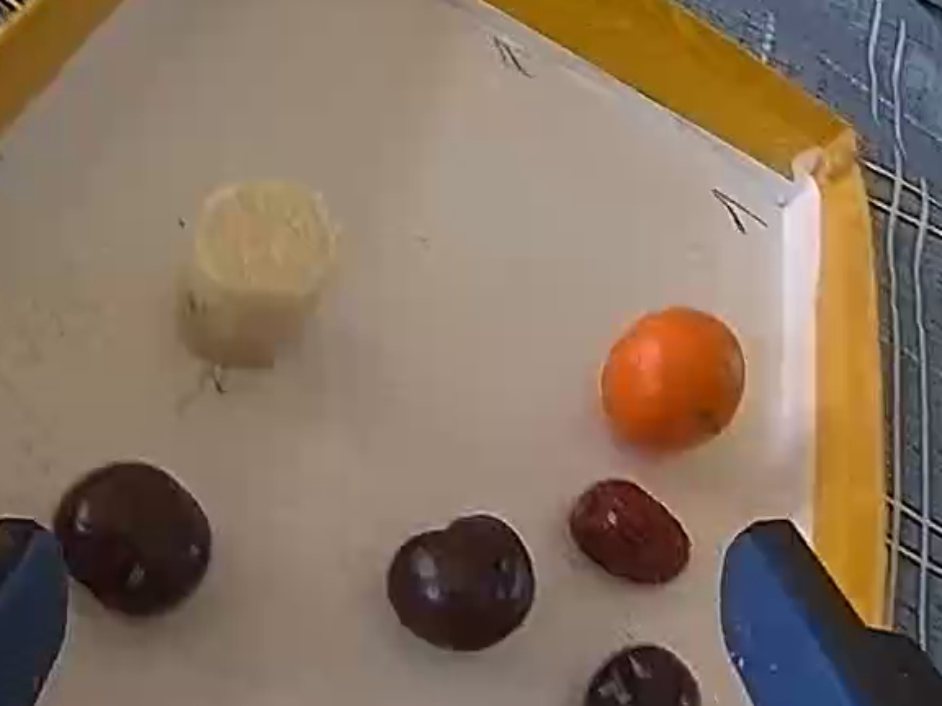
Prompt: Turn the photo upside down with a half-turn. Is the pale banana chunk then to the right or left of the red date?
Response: Right.

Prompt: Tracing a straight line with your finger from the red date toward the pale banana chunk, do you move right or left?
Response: Left.

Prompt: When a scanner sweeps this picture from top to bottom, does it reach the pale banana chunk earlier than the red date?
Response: Yes.

